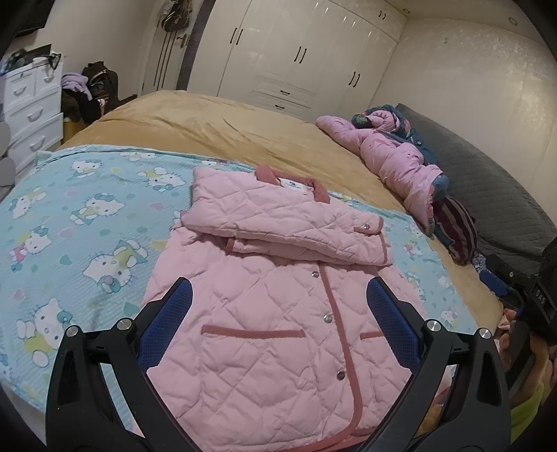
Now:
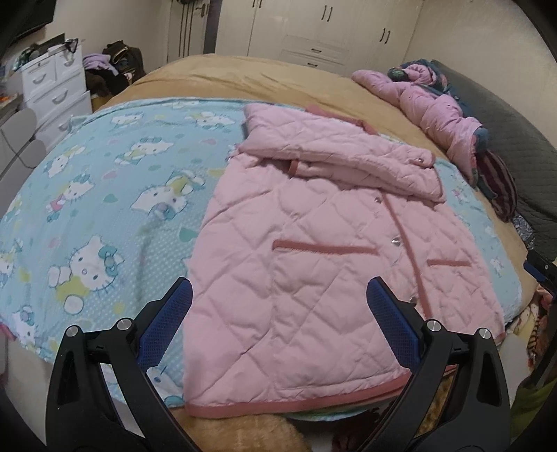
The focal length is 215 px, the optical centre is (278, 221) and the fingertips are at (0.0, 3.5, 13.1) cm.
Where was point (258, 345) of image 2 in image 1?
[190, 411]
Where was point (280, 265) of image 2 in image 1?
[207, 349]
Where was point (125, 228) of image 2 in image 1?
[78, 296]
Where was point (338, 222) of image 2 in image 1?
[267, 304]
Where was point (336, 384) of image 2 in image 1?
[259, 445]
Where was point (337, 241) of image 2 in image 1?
[263, 325]
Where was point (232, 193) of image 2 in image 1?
[169, 274]
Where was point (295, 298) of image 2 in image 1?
[220, 377]
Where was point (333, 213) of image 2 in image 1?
[263, 294]
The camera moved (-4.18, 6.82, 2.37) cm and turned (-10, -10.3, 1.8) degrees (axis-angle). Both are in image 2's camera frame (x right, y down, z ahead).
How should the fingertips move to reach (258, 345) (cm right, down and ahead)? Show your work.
In image 1: (190, 411)
Lens distortion: too large to triangulate
Depth: about 17.5 cm
Right of the camera: about -1.8 cm
Down from the camera: about 11.5 cm
Offset = (right, down, depth) - fingertips = (-1.8, 11.5, 17.5) - (0.0, 3.5, 13.1) = (-1.8, 8.0, 4.4) cm
Between the fingers? no
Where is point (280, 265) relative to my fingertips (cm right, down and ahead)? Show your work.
In image 1: (207, 349)
Lens distortion: too large to triangulate
Depth: about 22.7 cm
Right of the camera: about 0.3 cm
Down from the camera: about 4.8 cm
Offset = (right, down, depth) - fingertips = (0.3, 4.8, 22.7) - (0.0, 3.5, 13.1) = (0.3, 1.3, 9.6) cm
Between the fingers? no
